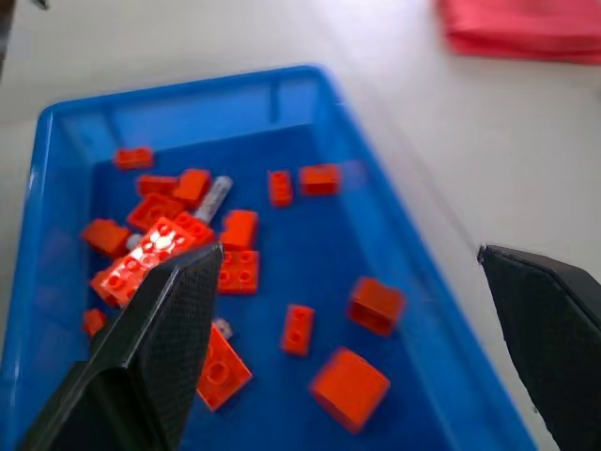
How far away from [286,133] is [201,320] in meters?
0.28

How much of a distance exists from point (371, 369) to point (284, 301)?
72 mm

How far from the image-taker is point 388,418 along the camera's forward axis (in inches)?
8.24

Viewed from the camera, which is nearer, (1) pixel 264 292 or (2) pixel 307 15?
(1) pixel 264 292

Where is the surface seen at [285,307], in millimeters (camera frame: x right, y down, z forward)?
(-7, 55, 248)

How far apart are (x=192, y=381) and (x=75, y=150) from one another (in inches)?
11.20

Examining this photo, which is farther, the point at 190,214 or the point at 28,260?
the point at 190,214

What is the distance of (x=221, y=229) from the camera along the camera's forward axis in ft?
0.93

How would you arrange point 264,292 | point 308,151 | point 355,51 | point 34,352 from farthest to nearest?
point 355,51, point 308,151, point 264,292, point 34,352

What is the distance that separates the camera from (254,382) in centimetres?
21.8

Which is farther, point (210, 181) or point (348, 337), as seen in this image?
point (210, 181)

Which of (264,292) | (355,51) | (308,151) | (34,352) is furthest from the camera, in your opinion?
(355,51)

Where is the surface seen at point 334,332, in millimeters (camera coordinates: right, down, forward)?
(25, 69, 239)

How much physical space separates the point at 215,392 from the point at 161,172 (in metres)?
0.19

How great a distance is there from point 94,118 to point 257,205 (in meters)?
0.15

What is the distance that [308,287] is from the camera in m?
0.26

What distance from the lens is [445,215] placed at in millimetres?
304

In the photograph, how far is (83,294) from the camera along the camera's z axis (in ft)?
0.81

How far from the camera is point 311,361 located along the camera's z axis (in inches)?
8.97

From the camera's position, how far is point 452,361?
200mm

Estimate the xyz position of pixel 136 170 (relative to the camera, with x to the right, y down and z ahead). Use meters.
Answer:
(-0.136, -0.047, 0.315)

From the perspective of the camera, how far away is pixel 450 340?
0.652ft

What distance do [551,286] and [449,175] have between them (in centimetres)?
28.2
